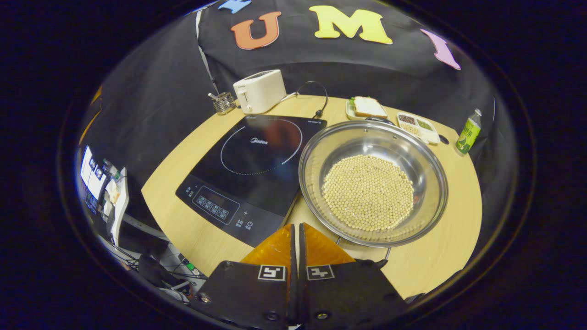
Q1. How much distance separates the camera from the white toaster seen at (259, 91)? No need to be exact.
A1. Roughly 45 cm

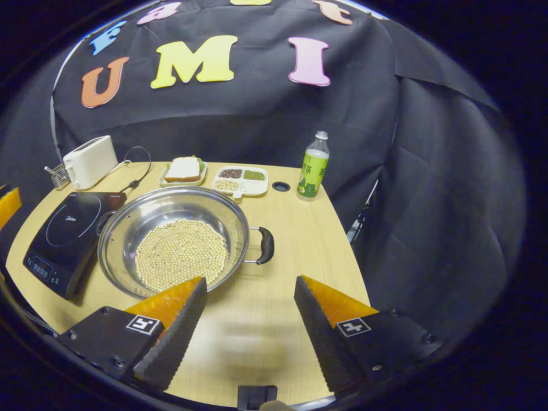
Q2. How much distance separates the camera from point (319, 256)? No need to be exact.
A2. Roughly 36 cm

